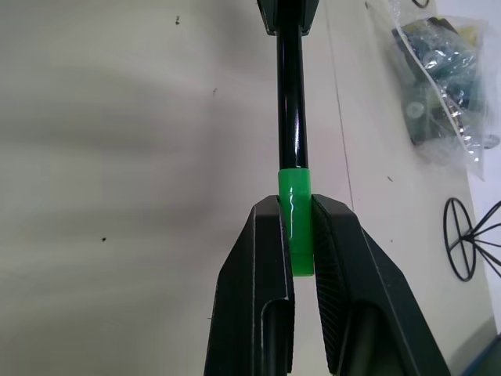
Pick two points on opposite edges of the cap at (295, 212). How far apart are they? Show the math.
Actual size ≈ 3.3 cm
Opposite edges: (294, 168), (297, 276)
Size in pixels = √((297 - 294)² + (276 - 168)²) = 108 px
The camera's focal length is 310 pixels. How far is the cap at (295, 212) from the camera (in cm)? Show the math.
Depth = focal length × actual size / size in pixels = 310 × 3.3 / 108 = 9.5 cm
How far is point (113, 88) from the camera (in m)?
0.171
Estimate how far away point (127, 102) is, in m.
0.175
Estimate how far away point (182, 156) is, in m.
0.191
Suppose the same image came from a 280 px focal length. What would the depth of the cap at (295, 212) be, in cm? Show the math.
Depth = focal length × actual size / size in pixels = 280 × 3.3 / 108 = 8.6 cm
